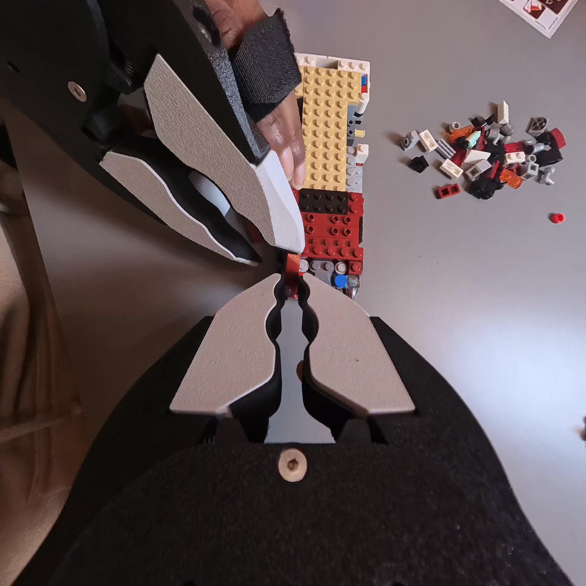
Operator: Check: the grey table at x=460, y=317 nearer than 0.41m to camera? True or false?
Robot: true
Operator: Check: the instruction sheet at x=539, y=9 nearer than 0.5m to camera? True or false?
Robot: true
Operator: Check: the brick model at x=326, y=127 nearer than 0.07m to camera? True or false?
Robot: false
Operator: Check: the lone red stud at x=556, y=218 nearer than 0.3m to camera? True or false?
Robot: true
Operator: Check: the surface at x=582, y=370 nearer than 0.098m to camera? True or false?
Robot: false
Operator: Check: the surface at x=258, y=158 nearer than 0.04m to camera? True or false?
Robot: false
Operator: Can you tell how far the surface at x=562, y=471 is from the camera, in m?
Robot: 0.178m
